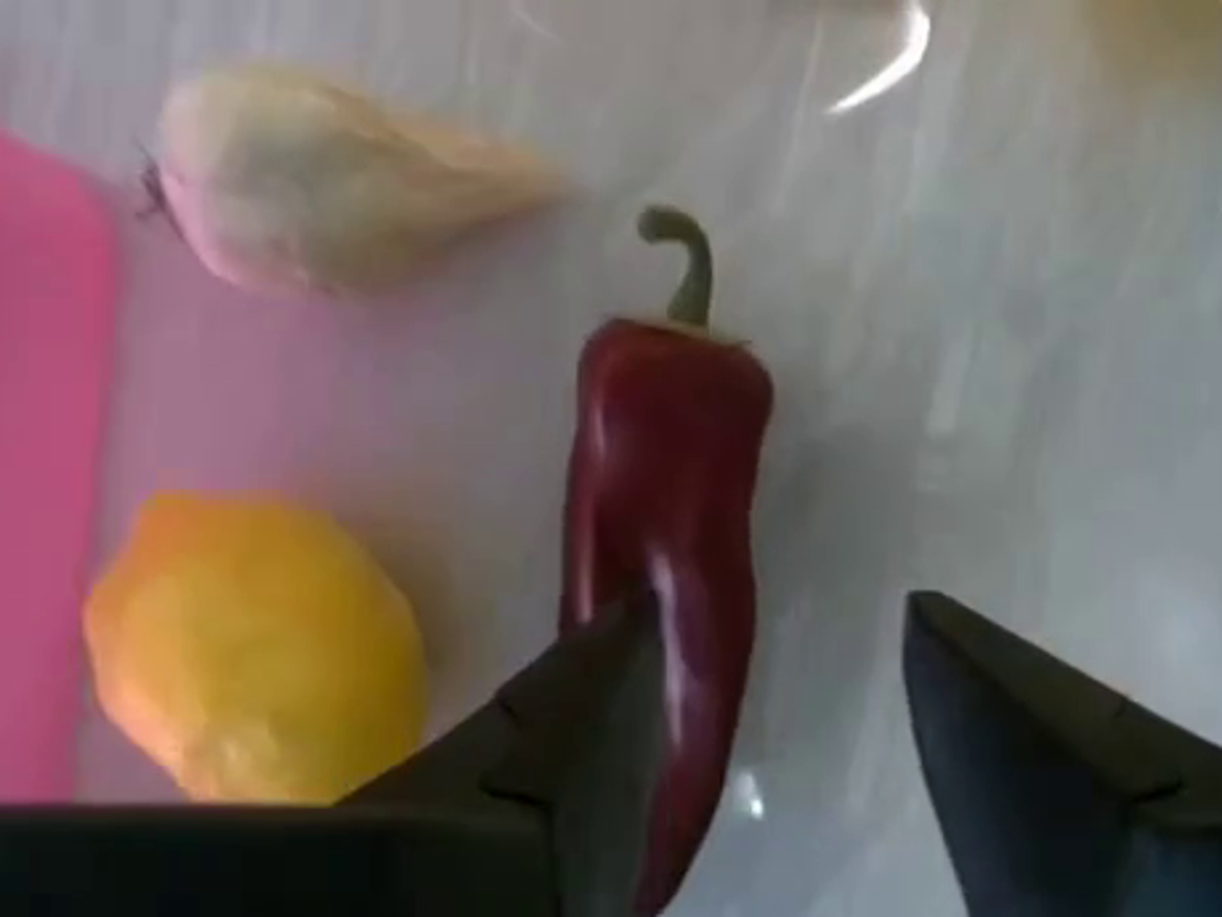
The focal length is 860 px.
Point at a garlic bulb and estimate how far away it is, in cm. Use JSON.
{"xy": [328, 174], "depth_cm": 13.4}
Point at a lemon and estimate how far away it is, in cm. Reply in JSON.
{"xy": [253, 647], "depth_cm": 13.6}
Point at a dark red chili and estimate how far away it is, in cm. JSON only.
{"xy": [665, 532], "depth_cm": 14.2}
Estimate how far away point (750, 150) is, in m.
0.165
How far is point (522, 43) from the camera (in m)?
0.164
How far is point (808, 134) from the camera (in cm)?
16.5
